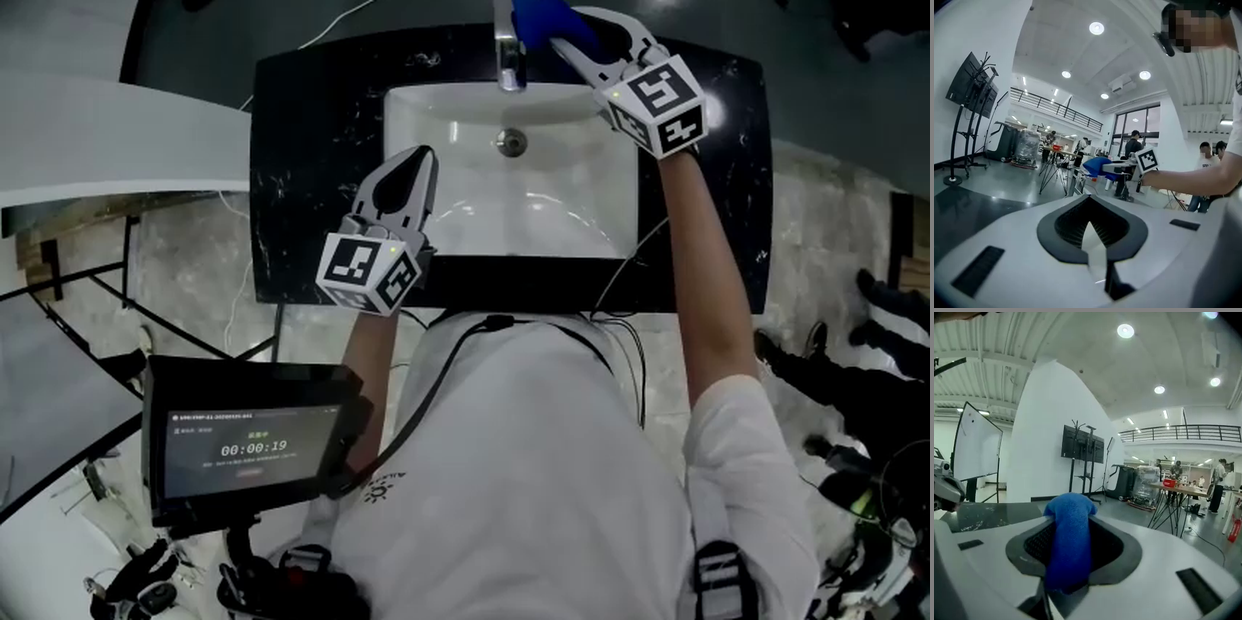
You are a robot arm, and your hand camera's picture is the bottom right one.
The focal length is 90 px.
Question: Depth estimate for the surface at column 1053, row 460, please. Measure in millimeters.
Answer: It's 1937 millimeters away.

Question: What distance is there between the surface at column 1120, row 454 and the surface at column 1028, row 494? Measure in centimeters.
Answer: It comes to 375.4 centimeters.

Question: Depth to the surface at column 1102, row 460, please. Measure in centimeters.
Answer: Approximately 250.6 centimeters.

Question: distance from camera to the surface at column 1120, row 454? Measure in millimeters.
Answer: 3905 millimeters from the camera.

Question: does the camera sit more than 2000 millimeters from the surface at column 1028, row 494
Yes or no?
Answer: no

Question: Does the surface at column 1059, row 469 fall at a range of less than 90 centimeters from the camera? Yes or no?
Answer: no

